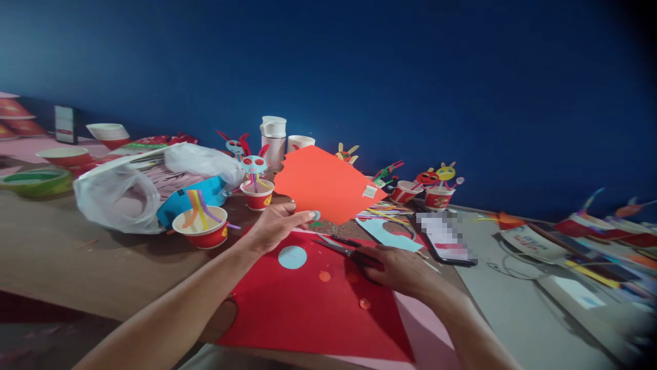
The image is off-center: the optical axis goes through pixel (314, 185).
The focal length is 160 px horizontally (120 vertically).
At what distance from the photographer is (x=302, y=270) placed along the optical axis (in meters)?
0.285

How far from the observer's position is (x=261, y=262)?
0.289 m

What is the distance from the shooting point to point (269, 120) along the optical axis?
0.390 metres

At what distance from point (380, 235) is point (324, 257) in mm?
155

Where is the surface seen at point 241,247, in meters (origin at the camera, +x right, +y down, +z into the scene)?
(-0.091, 0.103, 0.201)

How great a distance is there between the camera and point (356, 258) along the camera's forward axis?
30.9cm

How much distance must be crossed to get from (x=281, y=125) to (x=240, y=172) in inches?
7.34

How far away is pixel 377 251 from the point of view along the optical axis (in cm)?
27.5

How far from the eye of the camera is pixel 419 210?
50.9cm

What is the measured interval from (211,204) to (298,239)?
0.225 meters

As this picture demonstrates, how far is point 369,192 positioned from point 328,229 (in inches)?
7.24

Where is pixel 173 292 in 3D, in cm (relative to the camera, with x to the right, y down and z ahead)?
(-16.0, 16.1, 18.1)

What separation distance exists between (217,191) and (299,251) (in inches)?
10.15

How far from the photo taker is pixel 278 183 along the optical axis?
0.888 ft

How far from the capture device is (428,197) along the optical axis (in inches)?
19.50

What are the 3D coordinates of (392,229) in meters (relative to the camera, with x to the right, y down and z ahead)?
(0.197, 0.150, 0.410)

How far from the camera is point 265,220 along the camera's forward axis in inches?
8.67
